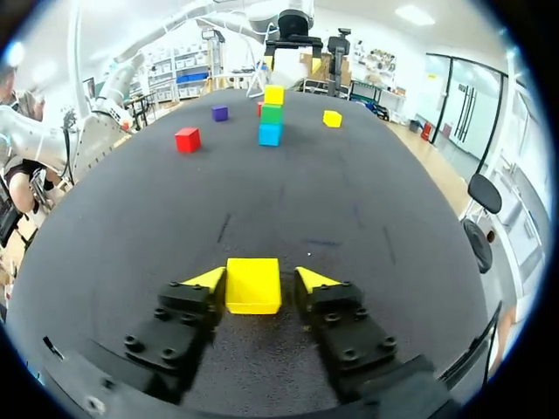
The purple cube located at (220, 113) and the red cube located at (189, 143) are 15.3 cm apart.
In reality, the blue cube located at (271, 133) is 3.5 cm wide.
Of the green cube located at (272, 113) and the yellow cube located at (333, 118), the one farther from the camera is the yellow cube.
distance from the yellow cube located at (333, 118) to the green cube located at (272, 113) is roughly 17.6 cm
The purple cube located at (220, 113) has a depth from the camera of 36.3 cm.
